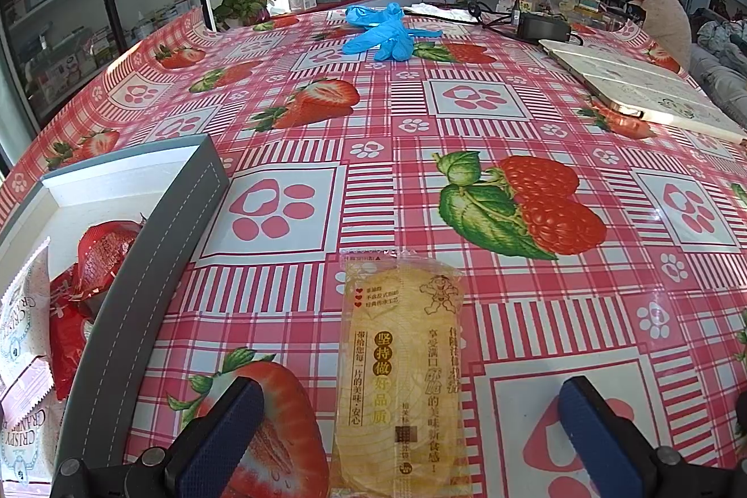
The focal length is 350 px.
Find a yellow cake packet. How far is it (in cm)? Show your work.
Location: (399, 389)
Endpoints: (337, 379), (459, 379)
Apparent span = 459 − 337 = 122 px
Physical span ≈ 4.1 cm
Depth = focal length × physical span ÷ apparent span = 350 × 4.1 ÷ 122 = 11.8 cm
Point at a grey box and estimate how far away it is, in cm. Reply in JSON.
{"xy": [151, 292], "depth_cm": 11.5}
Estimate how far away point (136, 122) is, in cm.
25.3
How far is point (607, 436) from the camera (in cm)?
7.1
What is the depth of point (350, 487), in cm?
9.3
